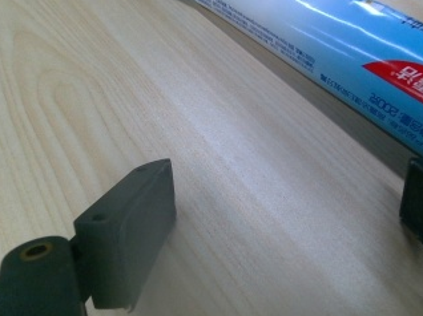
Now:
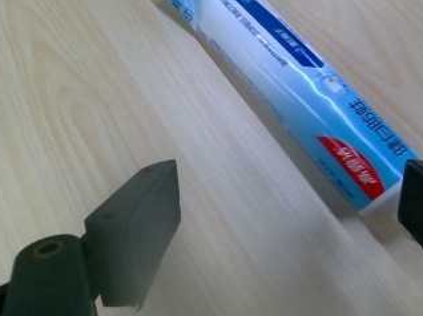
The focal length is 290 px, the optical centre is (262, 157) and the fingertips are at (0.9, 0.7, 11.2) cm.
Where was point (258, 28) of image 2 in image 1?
out of view
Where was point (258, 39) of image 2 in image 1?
out of view
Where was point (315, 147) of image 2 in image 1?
[362, 80]
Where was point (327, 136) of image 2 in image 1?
[380, 59]
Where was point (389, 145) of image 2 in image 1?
out of view
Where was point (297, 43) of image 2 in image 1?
out of view
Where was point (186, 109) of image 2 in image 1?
[192, 76]
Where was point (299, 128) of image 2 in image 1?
[338, 61]
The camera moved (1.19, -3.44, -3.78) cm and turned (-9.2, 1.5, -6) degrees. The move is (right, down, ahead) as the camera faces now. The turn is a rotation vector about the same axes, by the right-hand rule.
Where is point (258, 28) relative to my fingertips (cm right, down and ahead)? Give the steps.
In image 1: out of view, so can't triangulate
Depth ≈ 15.1 cm
Right of the camera = (x - centre x) × depth / focal length = (258 - 262) × 15.1 / 290 = -0.2 cm
Down from the camera = (y - centre y) × depth / focal length = (28 - 157) × 15.1 / 290 = -6.7 cm
Offset = (right, down, depth) - fingertips = (-0.2, -6.7, 15.1) - (0.9, 0.7, 11.2) = (-1.1, -7.4, 3.9) cm
Between the fingers? no
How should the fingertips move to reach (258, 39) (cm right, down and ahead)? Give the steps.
In image 1: out of view, so can't triangulate
Depth ≈ 14.9 cm
Right of the camera = (x - centre x) × depth / focal length = (258 - 262) × 14.9 / 290 = -0.2 cm
Down from the camera = (y - centre y) × depth / focal length = (39 - 157) × 14.9 / 290 = -6.1 cm
Offset = (right, down, depth) - fingertips = (-0.2, -6.1, 14.9) - (0.9, 0.7, 11.2) = (-1.1, -6.8, 3.7) cm
Between the fingers? no
